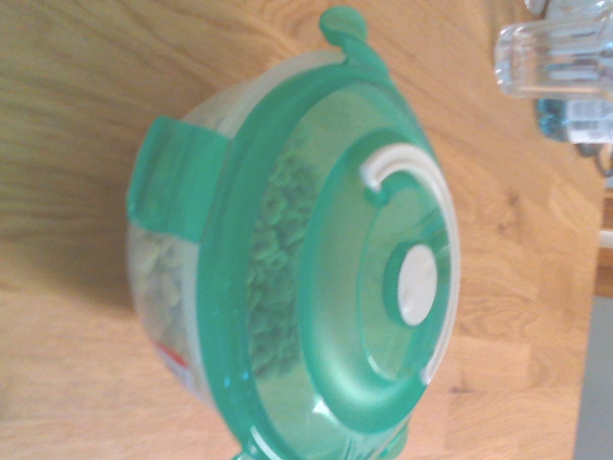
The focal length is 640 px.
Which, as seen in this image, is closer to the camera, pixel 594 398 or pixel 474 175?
pixel 474 175

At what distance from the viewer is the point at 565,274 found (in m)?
0.79

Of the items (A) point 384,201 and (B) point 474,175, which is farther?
(B) point 474,175

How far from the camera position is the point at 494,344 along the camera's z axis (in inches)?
24.18

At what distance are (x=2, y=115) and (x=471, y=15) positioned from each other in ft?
1.31

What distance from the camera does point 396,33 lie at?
0.43 m

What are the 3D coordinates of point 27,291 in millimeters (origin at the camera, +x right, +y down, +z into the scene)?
(-105, 23, 245)

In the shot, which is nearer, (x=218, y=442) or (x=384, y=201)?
(x=384, y=201)

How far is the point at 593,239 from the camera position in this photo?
885mm

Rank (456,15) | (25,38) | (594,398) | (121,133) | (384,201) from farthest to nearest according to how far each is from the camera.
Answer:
1. (594,398)
2. (456,15)
3. (121,133)
4. (25,38)
5. (384,201)

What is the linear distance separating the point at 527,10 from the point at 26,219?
1.752 feet

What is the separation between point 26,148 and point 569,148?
67.8 centimetres

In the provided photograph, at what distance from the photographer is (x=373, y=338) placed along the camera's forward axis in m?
0.21

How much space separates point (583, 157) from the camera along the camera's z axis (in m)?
0.82

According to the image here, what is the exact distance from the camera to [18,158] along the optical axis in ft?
0.78

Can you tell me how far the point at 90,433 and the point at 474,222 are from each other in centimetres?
38.0

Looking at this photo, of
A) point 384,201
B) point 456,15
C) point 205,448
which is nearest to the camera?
point 384,201

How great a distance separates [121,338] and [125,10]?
0.448 feet

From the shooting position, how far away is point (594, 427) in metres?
2.01

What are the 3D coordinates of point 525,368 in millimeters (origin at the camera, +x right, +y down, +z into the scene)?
(235, 150, 695)

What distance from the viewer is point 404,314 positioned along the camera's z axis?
0.22 meters

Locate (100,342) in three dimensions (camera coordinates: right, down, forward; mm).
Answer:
(-86, 47, 271)
